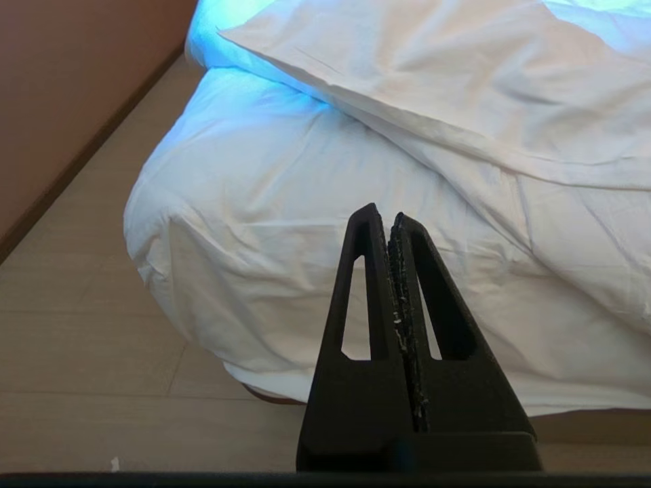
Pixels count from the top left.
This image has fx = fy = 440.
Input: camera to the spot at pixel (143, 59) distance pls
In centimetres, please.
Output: It's roughly 184.7 centimetres from the lens.
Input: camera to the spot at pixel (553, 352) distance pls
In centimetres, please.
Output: It's roughly 44.1 centimetres from the lens.
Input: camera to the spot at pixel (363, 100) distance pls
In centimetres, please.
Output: It's roughly 40.1 centimetres from the lens.
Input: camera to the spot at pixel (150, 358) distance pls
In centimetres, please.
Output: It's roughly 93.6 centimetres from the lens.
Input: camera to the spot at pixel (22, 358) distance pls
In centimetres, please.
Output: It's roughly 95.0 centimetres from the lens.
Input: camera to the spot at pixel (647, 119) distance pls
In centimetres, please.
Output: It's roughly 37.9 centimetres from the lens.
